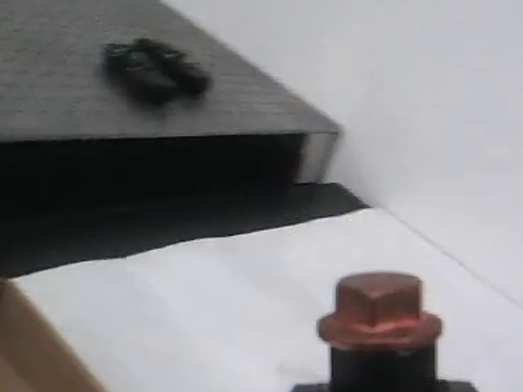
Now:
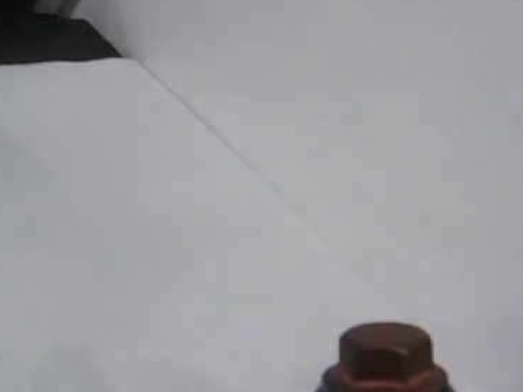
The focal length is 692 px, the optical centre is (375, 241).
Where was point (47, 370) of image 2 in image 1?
out of view
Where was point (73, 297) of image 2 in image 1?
out of view
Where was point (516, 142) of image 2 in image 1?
out of view
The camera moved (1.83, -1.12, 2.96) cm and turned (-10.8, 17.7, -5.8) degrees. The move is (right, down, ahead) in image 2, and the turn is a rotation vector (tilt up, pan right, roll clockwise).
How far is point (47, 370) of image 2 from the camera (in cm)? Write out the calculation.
In image 1: out of view, so can't triangulate
Depth ≈ 41.2 cm
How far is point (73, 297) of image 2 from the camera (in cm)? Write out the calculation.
In image 1: out of view, so can't triangulate
Depth ≈ 46.3 cm
